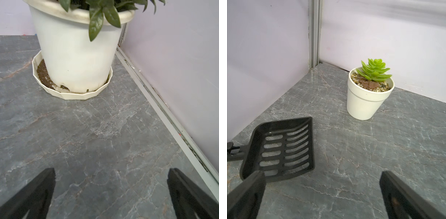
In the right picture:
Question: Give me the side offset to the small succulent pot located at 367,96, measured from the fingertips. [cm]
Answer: 9.3 cm right.

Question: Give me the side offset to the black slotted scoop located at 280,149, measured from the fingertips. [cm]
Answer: 7.6 cm left.

